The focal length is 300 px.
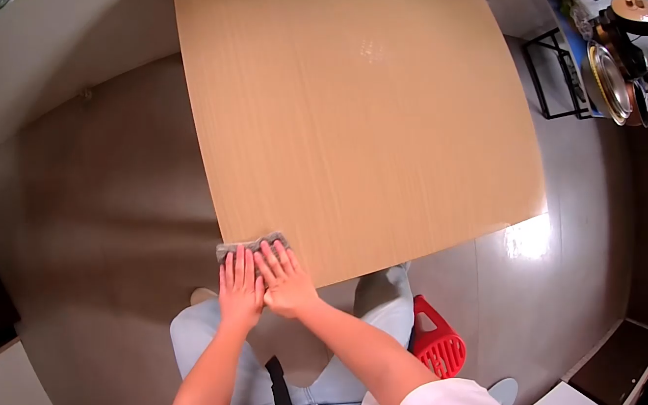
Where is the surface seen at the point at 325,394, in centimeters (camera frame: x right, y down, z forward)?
(1.1, 34.3, 46.6)

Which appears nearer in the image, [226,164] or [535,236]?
[226,164]

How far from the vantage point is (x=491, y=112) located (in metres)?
0.679

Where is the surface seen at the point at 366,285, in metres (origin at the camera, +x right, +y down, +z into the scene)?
(0.128, 0.243, 0.868)

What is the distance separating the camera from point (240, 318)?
19.07 inches

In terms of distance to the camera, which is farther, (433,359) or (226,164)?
(433,359)

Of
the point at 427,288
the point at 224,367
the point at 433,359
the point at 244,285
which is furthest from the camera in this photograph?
the point at 427,288

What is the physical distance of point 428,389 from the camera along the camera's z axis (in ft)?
0.799

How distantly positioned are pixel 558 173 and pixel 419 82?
1.335 metres

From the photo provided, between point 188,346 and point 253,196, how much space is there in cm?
34.6

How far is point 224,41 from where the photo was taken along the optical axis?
21.62 inches

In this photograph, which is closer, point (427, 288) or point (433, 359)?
point (433, 359)

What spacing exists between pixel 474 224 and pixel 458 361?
0.585 metres

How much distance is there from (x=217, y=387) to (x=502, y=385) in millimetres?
1680

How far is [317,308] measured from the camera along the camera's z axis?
0.455 meters

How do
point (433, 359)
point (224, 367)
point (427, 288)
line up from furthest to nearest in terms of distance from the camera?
1. point (427, 288)
2. point (433, 359)
3. point (224, 367)

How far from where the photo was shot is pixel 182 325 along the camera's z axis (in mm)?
577

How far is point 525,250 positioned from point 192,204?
1.557 meters

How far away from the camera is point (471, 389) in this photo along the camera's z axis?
0.749 ft

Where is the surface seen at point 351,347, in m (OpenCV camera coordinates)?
(0.037, 0.176, 0.340)

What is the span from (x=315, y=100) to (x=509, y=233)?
1.251 metres

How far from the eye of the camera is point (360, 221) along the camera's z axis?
602mm

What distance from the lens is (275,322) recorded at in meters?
1.080
